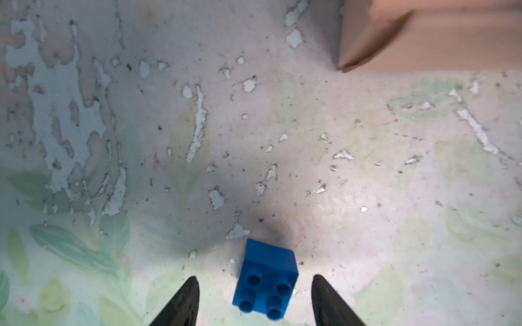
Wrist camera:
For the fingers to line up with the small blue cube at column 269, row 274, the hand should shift 0.009 metres right.
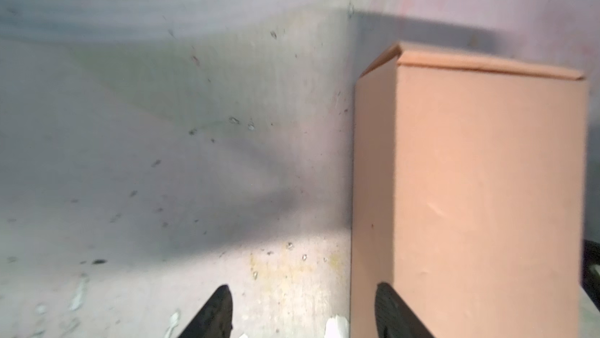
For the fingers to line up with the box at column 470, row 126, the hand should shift 0.077 metres right.
